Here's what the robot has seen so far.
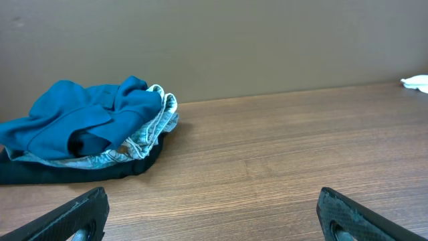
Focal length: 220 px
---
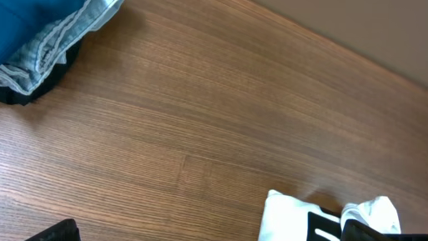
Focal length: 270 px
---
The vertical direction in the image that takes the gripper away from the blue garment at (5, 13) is down.
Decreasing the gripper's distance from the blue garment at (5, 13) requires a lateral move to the left.
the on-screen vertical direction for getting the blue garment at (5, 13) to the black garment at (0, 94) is down
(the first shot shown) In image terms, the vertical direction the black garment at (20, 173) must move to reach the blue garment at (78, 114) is up.
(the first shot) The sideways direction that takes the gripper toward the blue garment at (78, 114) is left.
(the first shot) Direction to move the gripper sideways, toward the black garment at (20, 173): left.
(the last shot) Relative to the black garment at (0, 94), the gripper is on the right.
